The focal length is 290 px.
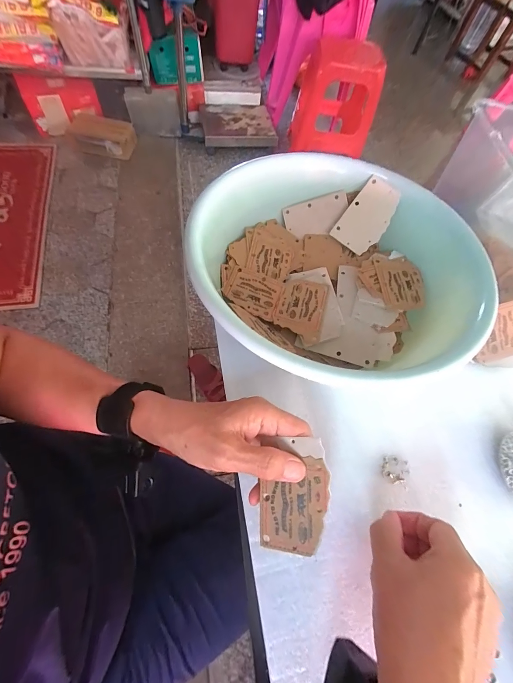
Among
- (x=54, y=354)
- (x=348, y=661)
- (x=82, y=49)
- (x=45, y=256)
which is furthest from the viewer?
(x=82, y=49)

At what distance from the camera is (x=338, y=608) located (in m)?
0.238

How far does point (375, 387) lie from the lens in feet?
1.027

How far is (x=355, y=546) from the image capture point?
0.257m

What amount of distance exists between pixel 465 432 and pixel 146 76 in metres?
2.034

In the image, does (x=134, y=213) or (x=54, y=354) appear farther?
(x=134, y=213)

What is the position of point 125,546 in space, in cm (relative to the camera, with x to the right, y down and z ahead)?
(-15.1, 23.6, 33.3)

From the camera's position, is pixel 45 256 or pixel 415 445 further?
pixel 45 256

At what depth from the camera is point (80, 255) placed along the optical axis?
1.269 m

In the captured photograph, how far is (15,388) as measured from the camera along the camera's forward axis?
0.897ft

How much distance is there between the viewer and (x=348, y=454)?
11.55 inches

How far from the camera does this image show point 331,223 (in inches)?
15.38

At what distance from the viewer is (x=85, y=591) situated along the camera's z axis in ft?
0.883

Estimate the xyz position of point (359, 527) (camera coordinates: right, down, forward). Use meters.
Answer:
(0.094, 0.170, 0.262)

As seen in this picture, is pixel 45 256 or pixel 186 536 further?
pixel 45 256

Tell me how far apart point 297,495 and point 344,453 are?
90 mm

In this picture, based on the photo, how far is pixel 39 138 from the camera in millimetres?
1575

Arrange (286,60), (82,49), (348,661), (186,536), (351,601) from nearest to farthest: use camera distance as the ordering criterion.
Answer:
(348,661), (351,601), (186,536), (82,49), (286,60)

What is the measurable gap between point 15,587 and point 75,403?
136mm

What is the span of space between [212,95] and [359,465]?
2.068 meters

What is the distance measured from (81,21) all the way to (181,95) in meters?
0.462

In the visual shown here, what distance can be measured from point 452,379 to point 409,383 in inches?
2.24

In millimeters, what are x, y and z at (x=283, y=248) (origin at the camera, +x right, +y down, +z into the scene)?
(35, -121, 372)
